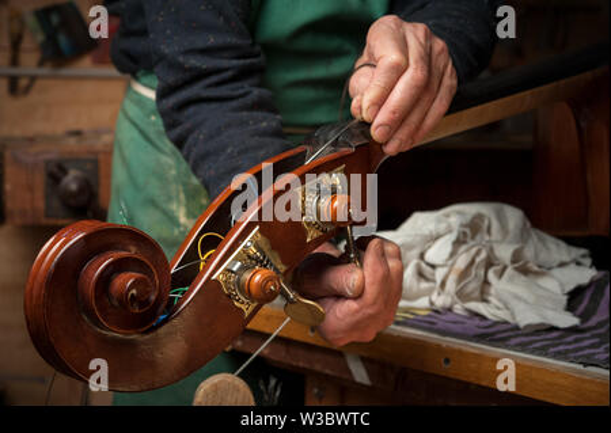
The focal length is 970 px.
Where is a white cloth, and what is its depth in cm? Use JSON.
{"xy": [489, 265], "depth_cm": 157.4}
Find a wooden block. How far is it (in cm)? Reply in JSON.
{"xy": [223, 391], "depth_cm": 118.8}
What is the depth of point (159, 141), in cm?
135.8
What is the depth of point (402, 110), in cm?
104.2
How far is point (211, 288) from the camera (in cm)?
89.5
